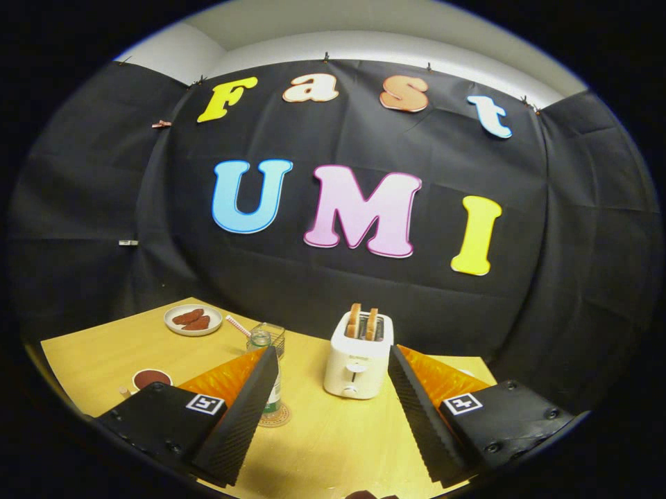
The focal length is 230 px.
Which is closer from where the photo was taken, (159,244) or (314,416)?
(314,416)

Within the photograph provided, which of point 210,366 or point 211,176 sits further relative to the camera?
point 211,176

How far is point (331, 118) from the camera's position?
28.02 inches

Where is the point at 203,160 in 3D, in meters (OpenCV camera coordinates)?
(-0.579, -0.465, 0.828)

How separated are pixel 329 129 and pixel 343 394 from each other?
90.8cm

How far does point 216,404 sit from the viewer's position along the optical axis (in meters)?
0.059

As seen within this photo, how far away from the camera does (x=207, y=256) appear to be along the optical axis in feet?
2.762

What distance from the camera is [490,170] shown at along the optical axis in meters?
0.624

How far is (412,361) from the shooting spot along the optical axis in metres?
0.112

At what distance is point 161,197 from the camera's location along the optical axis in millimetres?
895

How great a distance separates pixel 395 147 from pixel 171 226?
1041mm

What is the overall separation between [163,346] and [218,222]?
56.6cm

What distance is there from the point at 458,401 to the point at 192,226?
1048 mm

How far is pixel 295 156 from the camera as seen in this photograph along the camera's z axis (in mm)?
743

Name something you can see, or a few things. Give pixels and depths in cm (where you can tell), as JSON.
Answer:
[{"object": "toaster", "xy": [359, 357], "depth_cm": 36.5}, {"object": "bottle", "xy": [263, 341]}, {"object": "coaster", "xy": [276, 416], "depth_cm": 30.6}, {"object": "plate", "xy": [193, 320], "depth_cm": 62.4}]

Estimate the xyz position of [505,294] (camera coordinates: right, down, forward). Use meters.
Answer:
(0.625, 0.178, 0.636)

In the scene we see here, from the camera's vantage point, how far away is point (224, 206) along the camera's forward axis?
80.4cm

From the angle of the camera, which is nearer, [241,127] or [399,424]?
[399,424]
